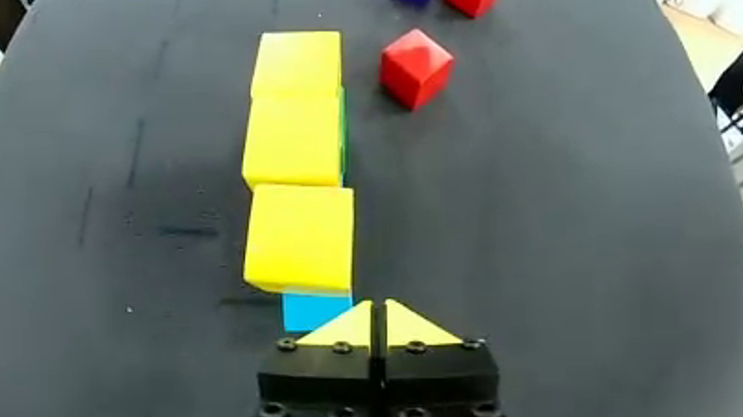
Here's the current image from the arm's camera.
Query: If you number the objects in this photo along a horizontal line so that the red cube @ (x=415, y=65) gets a smaller number than the end yellow cube @ (x=295, y=61), do you start counting from the left or right?
Options: right | left
Result: right
Query: After the red cube @ (x=415, y=65) and the end yellow cube @ (x=295, y=61) trade places, the end yellow cube @ (x=295, y=61) ends up on which side of where it started in the image, left or right?
Options: left | right
Result: right
